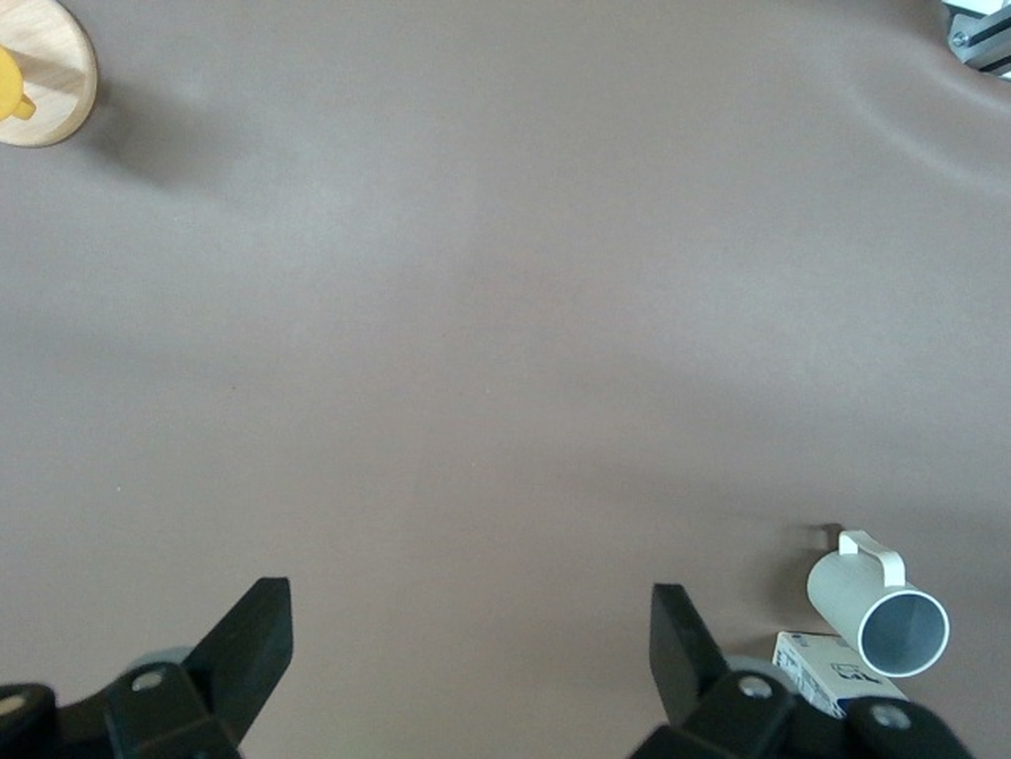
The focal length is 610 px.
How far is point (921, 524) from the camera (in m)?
0.624
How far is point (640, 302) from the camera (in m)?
0.580
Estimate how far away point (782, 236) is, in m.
0.574
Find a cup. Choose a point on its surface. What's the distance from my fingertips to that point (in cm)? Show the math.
Where the fingertips would meet: pixel (472, 618), depth ≈ 16.4 cm
Cup: pixel (886, 617), depth ≈ 58.8 cm
Forward = object depth - fingertip depth = 58.8 - 16.4 = 42.4 cm
Right of the fingertips ≈ 37.5 cm
Down from the fingertips ≈ 16.2 cm
Straight-line distance = √(forward² + right² + down²) = √(42.4² + 37.5² + 16.2²) = 58.9 cm
